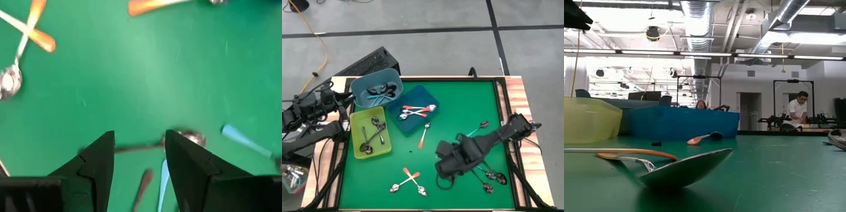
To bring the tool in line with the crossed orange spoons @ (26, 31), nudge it left.
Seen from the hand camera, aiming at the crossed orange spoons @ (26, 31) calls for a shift up.
